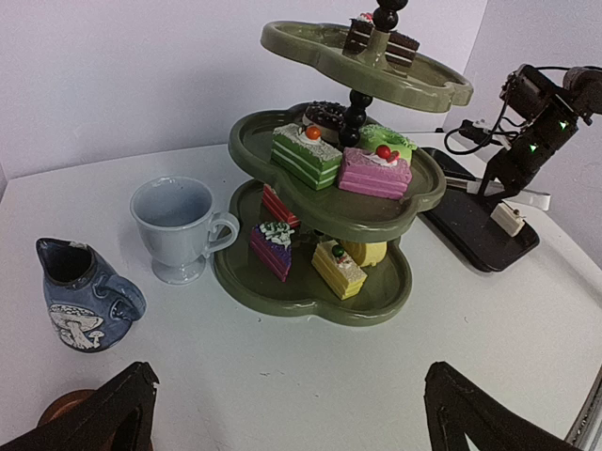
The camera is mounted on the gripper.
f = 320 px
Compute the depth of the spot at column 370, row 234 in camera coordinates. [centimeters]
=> I'd say 25.2 centimeters.
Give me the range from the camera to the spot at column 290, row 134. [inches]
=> About 11.5 inches.
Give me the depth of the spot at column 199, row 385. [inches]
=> Its depth is about 10.2 inches.
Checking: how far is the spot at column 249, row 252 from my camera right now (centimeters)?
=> Estimated at 38.3 centimeters.
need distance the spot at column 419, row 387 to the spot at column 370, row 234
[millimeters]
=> Close to 182 millimeters.
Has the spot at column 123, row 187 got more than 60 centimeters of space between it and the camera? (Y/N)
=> N.
